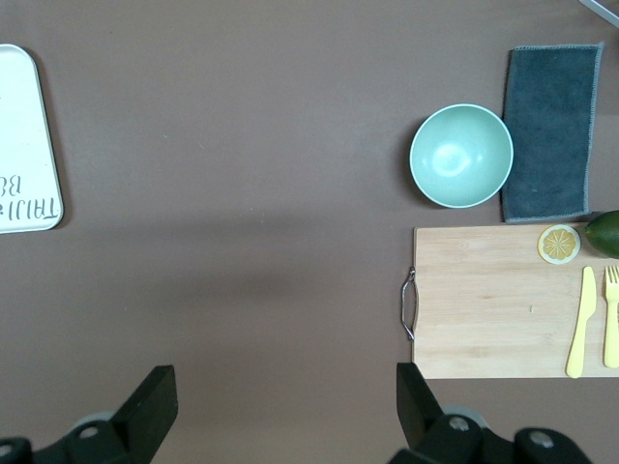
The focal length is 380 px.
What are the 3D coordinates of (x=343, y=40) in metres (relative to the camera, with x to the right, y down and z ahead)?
(0.045, -0.269, 0.516)

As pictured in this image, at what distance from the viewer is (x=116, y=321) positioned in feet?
1.948

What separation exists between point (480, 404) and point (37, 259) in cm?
73.5

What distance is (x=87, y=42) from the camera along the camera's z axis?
529 mm

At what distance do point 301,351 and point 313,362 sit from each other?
2.7 cm

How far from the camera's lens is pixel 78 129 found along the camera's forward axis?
21.61 inches

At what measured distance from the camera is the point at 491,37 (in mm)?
510

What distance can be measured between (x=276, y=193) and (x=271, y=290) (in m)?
0.148

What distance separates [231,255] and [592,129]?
0.549m

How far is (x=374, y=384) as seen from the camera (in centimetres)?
59.3

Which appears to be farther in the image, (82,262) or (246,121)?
(82,262)

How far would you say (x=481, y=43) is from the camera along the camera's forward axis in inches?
20.15

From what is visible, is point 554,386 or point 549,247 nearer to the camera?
point 549,247

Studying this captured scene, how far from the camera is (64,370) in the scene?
2.004ft

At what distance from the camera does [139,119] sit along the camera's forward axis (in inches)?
21.38

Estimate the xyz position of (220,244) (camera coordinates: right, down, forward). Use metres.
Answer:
(-0.139, 0.016, 0.568)

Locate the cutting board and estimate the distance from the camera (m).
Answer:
(502, 300), 0.555 m
